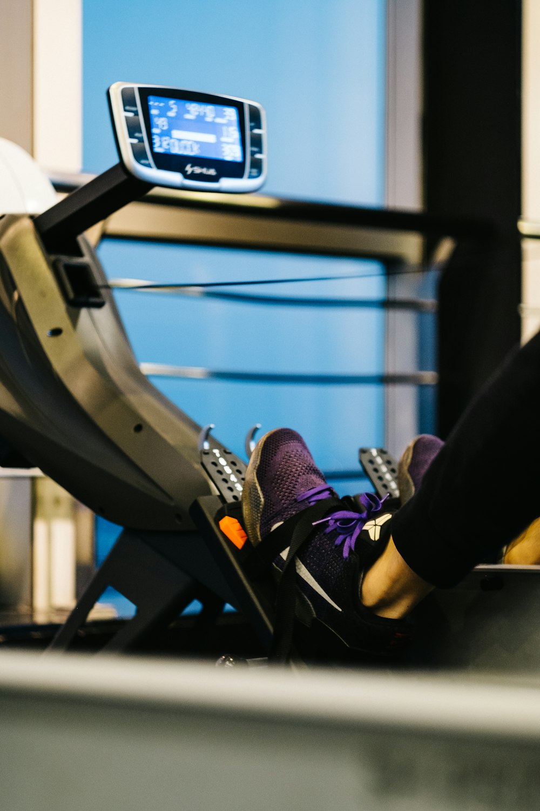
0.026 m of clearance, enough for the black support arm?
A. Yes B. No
B. No
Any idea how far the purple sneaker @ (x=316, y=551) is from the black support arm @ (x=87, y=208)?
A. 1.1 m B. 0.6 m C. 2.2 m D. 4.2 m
B. 0.6 m
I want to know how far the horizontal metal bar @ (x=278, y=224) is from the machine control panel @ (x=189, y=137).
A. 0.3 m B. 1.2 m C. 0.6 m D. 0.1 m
B. 1.2 m
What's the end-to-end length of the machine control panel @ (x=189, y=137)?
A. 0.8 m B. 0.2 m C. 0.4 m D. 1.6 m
B. 0.2 m
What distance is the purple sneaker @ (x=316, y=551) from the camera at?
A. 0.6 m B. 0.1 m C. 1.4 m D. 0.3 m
C. 1.4 m
